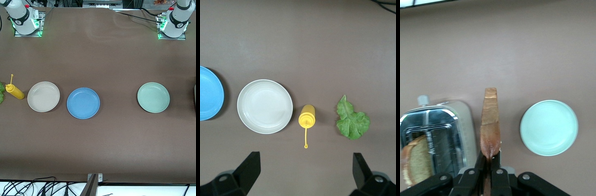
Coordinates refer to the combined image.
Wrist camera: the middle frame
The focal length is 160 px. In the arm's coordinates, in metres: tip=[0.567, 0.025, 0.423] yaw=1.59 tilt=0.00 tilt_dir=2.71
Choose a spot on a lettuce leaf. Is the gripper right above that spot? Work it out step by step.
Lettuce leaf: pixel (351, 120)
Spot straight below the gripper: (314, 102)
Offset right in the picture ~ 0.137 m
Offset up in the picture ~ -0.069 m
Picture right, in the arm's axes = (cos(yaw), sin(yaw)) = (cos(1.59), sin(1.59)) = (-0.019, 1.000)
Picture up, in the arm's axes = (-sin(yaw), cos(yaw)) = (-1.000, -0.019)
Move = offset right * picture right + offset up * picture up = 0.137 * (-0.019, 1.000) + (-0.069) * (-1.000, -0.019) = (0.066, 0.138) m
New position = tip + move = (0.567, 0.025) + (0.066, 0.138) = (0.633, 0.163) m
Length of the move = sqrt(0.066**2 + 0.138**2) = 0.153 m
Lined up (within 0.02 m)? 0.153 >= 0.02, so no
